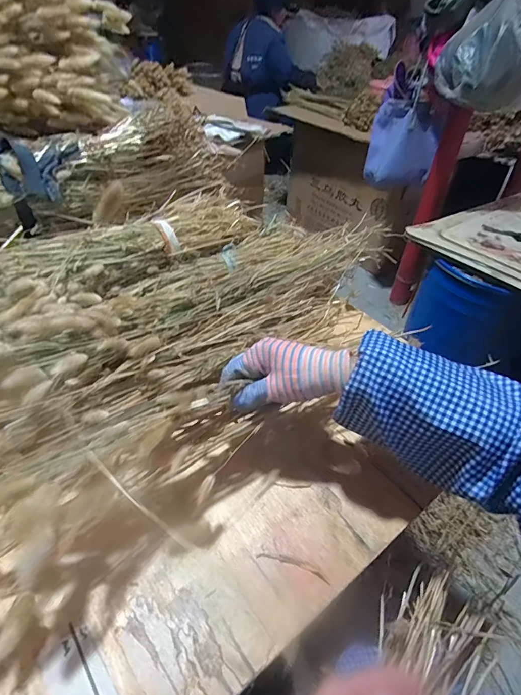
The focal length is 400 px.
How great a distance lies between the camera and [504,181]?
196.8 cm

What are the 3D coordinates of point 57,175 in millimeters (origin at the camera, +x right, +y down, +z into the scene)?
(-323, -275, 660)

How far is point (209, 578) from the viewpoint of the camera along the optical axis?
0.368 m

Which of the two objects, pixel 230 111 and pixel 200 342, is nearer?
pixel 200 342

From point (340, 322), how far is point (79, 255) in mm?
409

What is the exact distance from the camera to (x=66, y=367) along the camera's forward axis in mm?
447

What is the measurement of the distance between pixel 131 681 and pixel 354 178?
6.677 feet

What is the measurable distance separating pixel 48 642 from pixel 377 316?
5.315 ft

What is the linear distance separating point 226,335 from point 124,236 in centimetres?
21.3

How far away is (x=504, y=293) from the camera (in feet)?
3.130

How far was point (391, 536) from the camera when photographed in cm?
39.7

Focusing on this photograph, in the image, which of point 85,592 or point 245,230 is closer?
point 85,592

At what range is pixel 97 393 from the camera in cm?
46.0

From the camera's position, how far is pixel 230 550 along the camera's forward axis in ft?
1.267

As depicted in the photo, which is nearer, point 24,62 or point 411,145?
point 24,62

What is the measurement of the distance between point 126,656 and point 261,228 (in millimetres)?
677

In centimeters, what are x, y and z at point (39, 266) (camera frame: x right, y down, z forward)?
(-27.9, -10.3, 52.3)

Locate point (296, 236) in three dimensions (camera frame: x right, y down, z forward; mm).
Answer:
(73, -218, 787)

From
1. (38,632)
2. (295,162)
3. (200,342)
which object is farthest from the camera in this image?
(295,162)

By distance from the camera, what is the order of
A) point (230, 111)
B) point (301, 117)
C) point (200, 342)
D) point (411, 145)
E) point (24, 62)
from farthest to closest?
point (301, 117) > point (230, 111) > point (411, 145) > point (24, 62) > point (200, 342)

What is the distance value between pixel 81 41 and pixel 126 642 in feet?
3.000

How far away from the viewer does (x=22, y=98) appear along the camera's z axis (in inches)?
27.08

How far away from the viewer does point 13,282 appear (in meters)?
0.500
